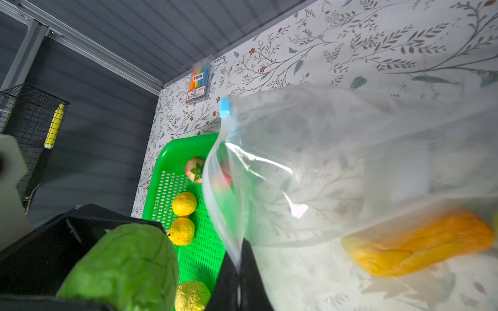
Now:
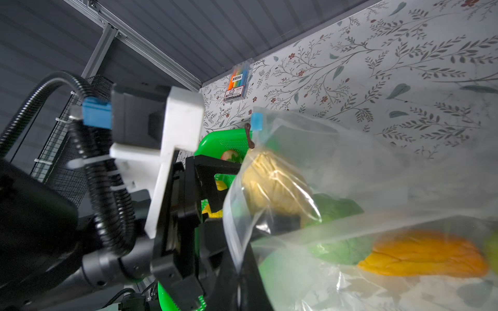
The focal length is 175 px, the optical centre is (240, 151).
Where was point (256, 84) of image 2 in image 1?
[218, 82]
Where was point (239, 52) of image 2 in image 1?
[198, 49]
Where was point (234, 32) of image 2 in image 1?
[189, 26]
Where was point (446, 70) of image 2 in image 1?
[398, 61]
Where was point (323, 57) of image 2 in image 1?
[283, 52]
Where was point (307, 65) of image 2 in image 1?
[268, 61]
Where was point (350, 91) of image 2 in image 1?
[311, 86]
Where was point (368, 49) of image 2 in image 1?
[324, 41]
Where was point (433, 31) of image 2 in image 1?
[383, 21]
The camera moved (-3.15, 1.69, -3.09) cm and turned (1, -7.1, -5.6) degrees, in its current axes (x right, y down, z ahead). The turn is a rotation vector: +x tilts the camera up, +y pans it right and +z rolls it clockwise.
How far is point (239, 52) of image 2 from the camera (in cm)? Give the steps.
Same point in image 1: (198, 49)
Lens distortion: small, but non-square pixels can throw off triangulation
Depth ≈ 63.9 cm
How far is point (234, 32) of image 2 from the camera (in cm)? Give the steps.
Same point in image 1: (189, 26)
Lens distortion: small, but non-square pixels can throw off triangulation
Depth ≈ 56.3 cm
